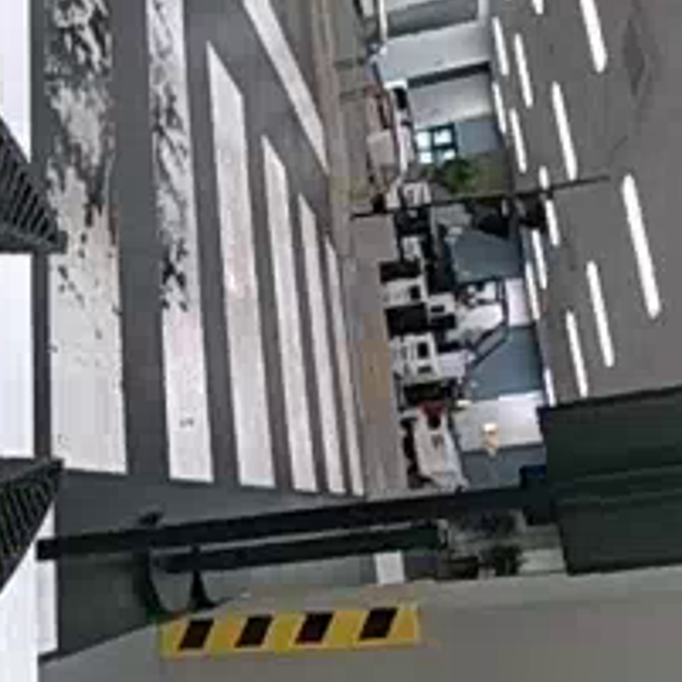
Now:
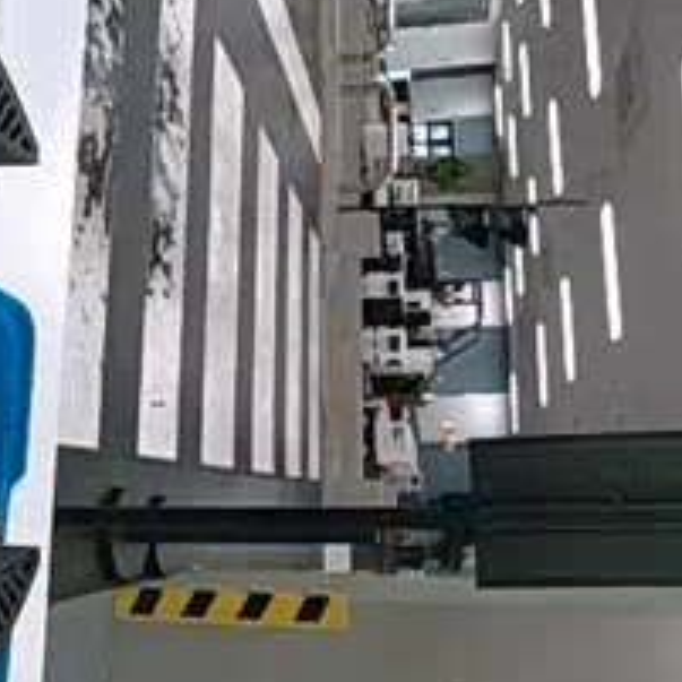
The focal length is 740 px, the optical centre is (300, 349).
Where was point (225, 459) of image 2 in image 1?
[265, 478]
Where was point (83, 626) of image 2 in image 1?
[126, 669]
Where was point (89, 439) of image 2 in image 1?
[116, 463]
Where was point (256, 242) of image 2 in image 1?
[271, 252]
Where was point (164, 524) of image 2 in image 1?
[206, 542]
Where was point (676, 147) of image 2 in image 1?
out of view
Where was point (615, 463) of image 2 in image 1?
out of view
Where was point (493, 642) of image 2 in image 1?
[586, 641]
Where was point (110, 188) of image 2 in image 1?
[111, 195]
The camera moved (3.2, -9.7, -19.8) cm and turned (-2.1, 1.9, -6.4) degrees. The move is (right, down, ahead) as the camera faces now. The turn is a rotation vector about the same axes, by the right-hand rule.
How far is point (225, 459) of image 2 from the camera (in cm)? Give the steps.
In image 1: (265, 478)
Lens distortion: small
With the camera's turn undone = (265, 478) rotated by (2.1, -1.9, 6.4) degrees = (228, 445)
Disparity in y = 445 - 459 = -14 px
Pixels from centre = 445 - 349 = 96 px
Depth = (focal length · move down - pixels from centre · move ahead) / disparity = (740 · (-9.7) - 96 · (-19.8)) / (-14) = (-7178 - (-1900.8)) / (-14) = -5277.2 / (-14) = 376.9 cm
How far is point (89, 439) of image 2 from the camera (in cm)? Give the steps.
In image 1: (116, 463)
Lens distortion: small
With the camera's turn undone = (116, 463) rotated by (2.1, -1.9, 6.4) degrees = (80, 414)
Disparity in y = 414 - 439 = -25 px
Pixels from centre = 414 - 349 = 65 px
Depth = (focal length · move down - pixels from centre · move ahead) / disparity = (740 · (-9.7) - 65 · (-19.8)) / (-25) = (-7178 - (-1287)) / (-25) = -5891 / (-25) = 235.6 cm
